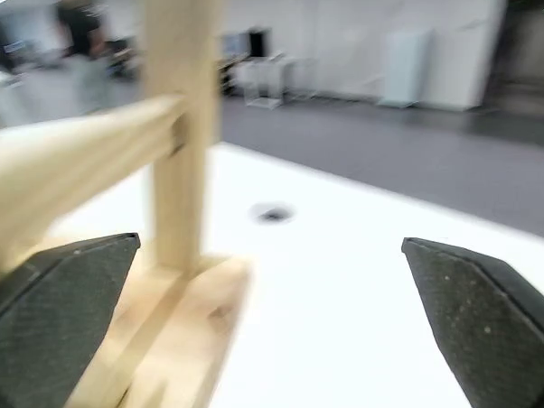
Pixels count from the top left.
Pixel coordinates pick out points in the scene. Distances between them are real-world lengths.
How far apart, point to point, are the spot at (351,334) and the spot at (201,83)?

18.3 cm

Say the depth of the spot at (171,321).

16.2 cm

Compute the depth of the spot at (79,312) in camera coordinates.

6.6 cm

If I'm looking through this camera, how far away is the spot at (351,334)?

17.7 cm

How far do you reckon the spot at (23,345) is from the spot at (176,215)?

14.5 cm

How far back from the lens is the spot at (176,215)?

19.3 cm

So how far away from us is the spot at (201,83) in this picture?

16.4 cm

